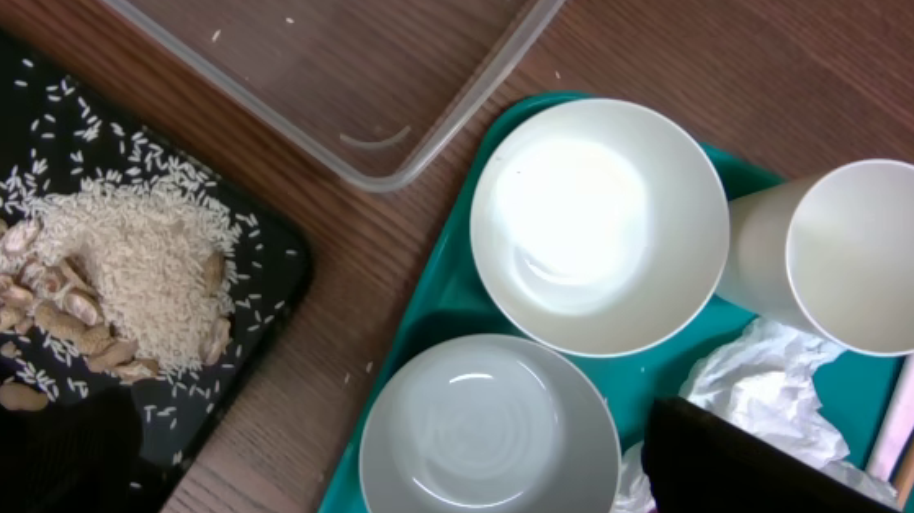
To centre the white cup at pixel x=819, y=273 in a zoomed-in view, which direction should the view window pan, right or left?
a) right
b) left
a) right
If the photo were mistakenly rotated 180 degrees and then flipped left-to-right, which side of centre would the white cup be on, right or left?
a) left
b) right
b) right
